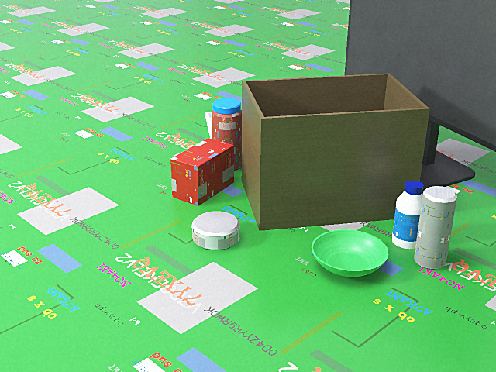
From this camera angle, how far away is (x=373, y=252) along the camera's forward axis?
3.785ft

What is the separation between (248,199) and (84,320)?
1.469 ft

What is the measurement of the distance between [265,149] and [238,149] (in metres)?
0.274

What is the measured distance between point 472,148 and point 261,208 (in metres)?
0.622

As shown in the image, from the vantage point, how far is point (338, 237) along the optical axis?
1.181 meters

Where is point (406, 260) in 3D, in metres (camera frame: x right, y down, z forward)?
(0.271, 0.126, 1.160)

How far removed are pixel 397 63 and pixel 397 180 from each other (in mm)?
336

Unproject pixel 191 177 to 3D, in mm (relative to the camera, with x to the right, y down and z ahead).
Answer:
(-109, -17, 1301)

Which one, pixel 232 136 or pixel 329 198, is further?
pixel 232 136

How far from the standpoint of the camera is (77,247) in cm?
118.7

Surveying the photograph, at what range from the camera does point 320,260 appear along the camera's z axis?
1.099 meters

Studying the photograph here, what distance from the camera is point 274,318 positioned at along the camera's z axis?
1018mm

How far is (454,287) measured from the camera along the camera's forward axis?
3.580 ft

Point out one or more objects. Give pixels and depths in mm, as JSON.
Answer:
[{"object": "can", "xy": [215, 230], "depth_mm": 1174}, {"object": "jar", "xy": [228, 125], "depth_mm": 1400}]

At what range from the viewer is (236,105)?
1.400 metres

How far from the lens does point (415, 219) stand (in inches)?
45.79

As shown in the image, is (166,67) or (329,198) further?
(166,67)

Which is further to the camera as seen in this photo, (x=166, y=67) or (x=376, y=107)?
(x=166, y=67)
